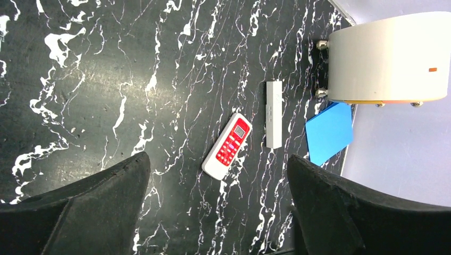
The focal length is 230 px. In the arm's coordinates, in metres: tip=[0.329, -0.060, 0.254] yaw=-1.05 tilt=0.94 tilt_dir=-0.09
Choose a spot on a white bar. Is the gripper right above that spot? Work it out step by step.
White bar: at (273, 85)
Spot straight below the gripper: (117, 121)
Offset right in the image: about 0.312 m
Offset up in the image: about 0.059 m
Image right, in the arm's axes = (cos(yaw), sin(yaw)) = (cos(-1.05), sin(-1.05)) = (0.498, -0.867)
Image up, in the arm's axes = (-sin(yaw), cos(yaw)) = (0.867, 0.498)
Move = offset right * image right + offset up * image up = 0.312 * (0.498, -0.867) + 0.059 * (0.867, 0.498) = (0.207, -0.241) m
New position = tip + move = (0.329, -0.060) + (0.207, -0.241) = (0.536, -0.301) m
Length of the move = sqrt(0.207^2 + (-0.241)^2) = 0.318 m
Lined up (within 0.02 m)? 0.318 >= 0.02, so no
